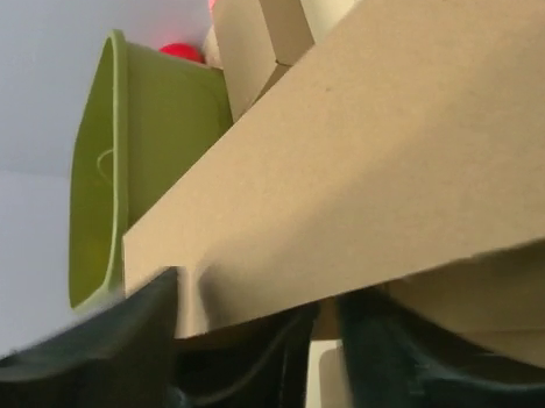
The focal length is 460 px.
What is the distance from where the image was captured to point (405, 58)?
8.8cm

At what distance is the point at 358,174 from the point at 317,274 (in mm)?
26

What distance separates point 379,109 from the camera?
93 millimetres

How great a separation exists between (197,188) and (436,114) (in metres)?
0.100

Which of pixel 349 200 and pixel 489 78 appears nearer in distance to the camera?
pixel 489 78

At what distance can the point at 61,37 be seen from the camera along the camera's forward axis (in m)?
0.662

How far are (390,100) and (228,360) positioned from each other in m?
0.181

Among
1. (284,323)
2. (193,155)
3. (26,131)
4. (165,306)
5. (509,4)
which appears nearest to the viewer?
(509,4)

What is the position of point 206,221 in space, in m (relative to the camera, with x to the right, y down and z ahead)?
(-0.022, 0.006, 0.155)

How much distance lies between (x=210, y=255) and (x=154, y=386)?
0.164ft

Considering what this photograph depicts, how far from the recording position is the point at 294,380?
0.258 m

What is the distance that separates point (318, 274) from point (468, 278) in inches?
7.83

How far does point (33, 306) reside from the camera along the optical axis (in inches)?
31.05

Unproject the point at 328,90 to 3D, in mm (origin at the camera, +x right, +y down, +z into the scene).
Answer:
(13, -26, 106)

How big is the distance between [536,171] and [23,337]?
2.827ft

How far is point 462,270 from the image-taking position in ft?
0.898

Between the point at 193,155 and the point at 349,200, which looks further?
the point at 193,155

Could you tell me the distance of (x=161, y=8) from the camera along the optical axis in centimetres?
66.0

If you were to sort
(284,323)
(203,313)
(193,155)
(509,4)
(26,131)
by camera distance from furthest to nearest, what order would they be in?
1. (26,131)
2. (193,155)
3. (284,323)
4. (203,313)
5. (509,4)

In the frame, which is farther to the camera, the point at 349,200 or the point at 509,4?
the point at 349,200

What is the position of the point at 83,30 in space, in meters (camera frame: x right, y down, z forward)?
(-0.273, -0.250, 0.661)

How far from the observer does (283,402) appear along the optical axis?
252mm

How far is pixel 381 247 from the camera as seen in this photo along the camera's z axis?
0.298 feet
